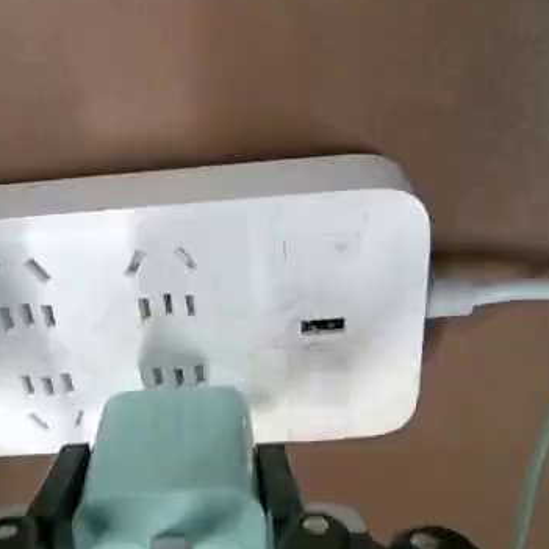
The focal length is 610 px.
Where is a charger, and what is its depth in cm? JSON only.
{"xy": [172, 426], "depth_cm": 14.4}
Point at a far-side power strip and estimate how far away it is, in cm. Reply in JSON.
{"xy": [346, 385], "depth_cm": 18.5}
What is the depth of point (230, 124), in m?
0.18
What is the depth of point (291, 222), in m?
0.16
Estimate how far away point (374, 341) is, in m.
0.18
